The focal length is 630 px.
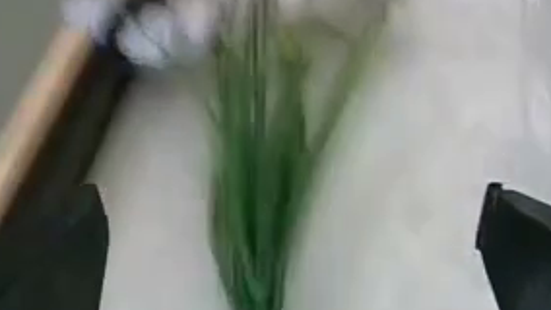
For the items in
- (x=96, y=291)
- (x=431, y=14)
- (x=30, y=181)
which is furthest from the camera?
(x=431, y=14)

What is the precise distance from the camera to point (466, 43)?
0.899ft

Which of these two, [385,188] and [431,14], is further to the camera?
[431,14]

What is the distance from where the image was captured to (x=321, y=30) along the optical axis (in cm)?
26.7

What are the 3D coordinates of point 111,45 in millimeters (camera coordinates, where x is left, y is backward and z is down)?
(67, -251, -45)

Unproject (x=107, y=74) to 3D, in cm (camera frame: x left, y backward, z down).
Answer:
(6.7, -24.6, -3.2)

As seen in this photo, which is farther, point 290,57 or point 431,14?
point 431,14

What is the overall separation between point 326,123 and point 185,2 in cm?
7.5

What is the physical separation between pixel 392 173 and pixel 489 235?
0.13m

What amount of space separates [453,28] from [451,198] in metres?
0.09

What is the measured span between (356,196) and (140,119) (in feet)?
0.29

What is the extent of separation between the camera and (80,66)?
0.24 metres

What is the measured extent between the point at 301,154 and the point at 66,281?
0.15 m

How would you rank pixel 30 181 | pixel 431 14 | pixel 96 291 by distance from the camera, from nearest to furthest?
pixel 96 291
pixel 30 181
pixel 431 14

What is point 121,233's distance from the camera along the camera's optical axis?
0.22 metres

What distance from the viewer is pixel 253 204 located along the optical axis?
0.682 feet

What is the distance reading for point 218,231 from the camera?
0.690ft

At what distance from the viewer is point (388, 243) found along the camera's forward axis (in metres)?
0.22

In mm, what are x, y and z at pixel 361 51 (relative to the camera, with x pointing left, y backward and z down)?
(-36, -267, -44)

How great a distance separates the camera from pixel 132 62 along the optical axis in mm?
254

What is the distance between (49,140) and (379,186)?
0.401ft

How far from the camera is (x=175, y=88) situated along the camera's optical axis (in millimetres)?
255

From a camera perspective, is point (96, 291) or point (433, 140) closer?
point (96, 291)
